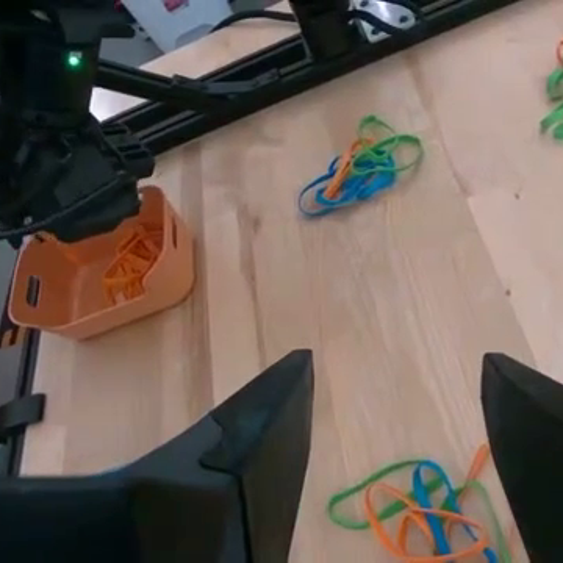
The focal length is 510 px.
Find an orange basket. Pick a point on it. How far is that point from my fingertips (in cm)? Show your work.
Where the fingertips would meet: pixel (402, 371), depth ~ 10.9 cm
Orange basket: pixel (68, 299), depth ~ 48.3 cm
Ahead = object depth - fingertip depth = 48.3 - 10.9 = 37.4 cm
Right of the fingertips ~ -28.4 cm
Down from the fingertips ~ -0.5 cm
Straight-line distance = sqrt(ahead**2 + right**2 + down**2) = sqrt(37.4**2 + (-28.4)**2 + (-0.5)**2) = 47.0 cm
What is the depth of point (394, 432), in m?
0.337
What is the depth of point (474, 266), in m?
0.377
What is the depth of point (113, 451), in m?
0.399
